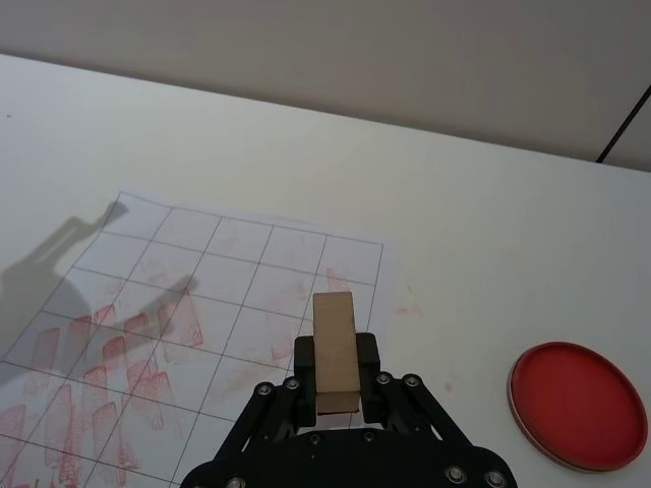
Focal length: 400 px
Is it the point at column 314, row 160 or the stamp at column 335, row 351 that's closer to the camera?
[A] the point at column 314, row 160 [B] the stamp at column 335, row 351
B
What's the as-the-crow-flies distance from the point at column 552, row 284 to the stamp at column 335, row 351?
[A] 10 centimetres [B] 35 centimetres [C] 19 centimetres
C
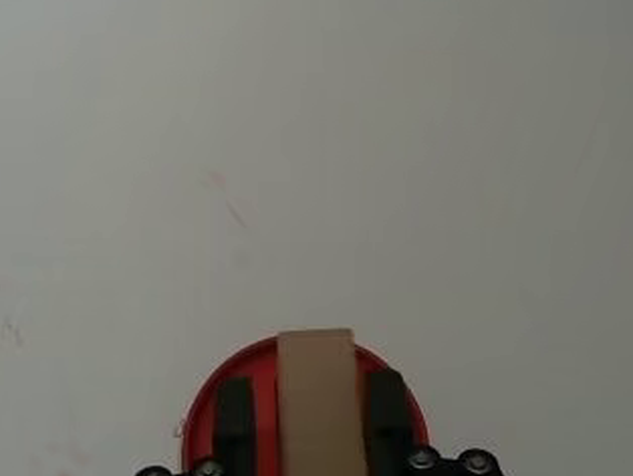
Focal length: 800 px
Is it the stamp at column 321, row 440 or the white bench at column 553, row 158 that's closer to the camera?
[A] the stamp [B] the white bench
A
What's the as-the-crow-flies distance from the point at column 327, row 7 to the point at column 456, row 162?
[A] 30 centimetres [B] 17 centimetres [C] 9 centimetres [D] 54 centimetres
C
